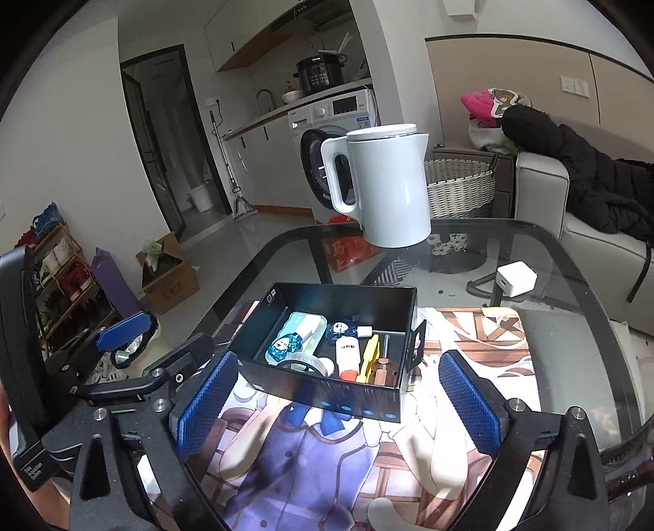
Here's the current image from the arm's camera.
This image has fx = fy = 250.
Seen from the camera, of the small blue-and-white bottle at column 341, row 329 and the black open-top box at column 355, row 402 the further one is the small blue-and-white bottle.
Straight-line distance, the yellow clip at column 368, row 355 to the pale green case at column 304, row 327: 9.2 cm.
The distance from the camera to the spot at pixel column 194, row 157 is 299.6 cm.
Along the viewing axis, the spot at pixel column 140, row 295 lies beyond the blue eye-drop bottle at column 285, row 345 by 110.7 cm.
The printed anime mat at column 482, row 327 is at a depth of 27.0 cm.
